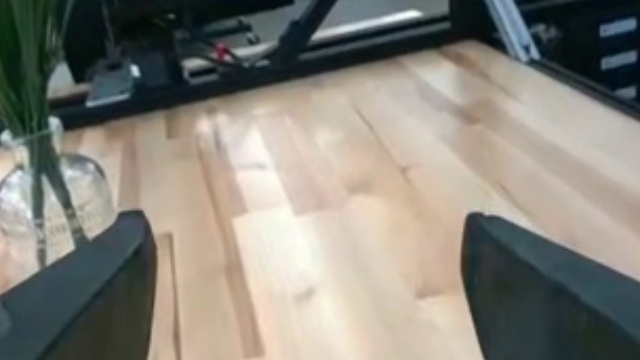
Q: Estimate how far from the lens the spot at pixel x=163, y=226 is.
a) 23.0 centimeters
b) 105.9 centimeters
c) 10.7 centimeters
d) 49.4 centimeters
A: d)
Q: Depth difference? the spot at pixel x=89, y=226 vs. the spot at pixel x=605, y=354.
a) 29.4 centimeters
b) 8.9 centimeters
c) 16.2 centimeters
d) 53.4 centimeters
A: a)
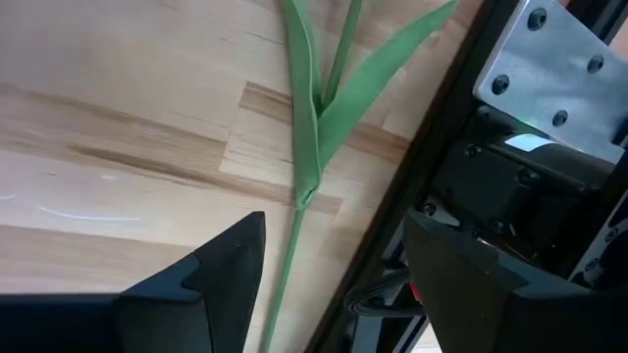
Q: Estimate how far from the lens the leafy green stem at x=306, y=167 is.
a) 15.4 centimeters
b) 24.0 centimeters
A: a)
